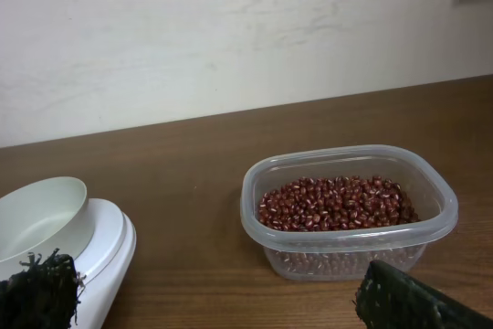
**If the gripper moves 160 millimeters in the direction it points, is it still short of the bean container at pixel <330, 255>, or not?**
no

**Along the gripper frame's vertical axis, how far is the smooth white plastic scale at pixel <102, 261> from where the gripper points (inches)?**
The gripper should go 5.0 inches down.

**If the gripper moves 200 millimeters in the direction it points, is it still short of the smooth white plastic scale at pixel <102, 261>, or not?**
no

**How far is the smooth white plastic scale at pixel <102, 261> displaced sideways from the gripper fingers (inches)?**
From here, 4.5 inches left.

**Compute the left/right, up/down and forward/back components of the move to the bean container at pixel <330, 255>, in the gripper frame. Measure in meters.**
Move the gripper 0.078 meters right, 0.081 meters down and 0.100 meters forward.

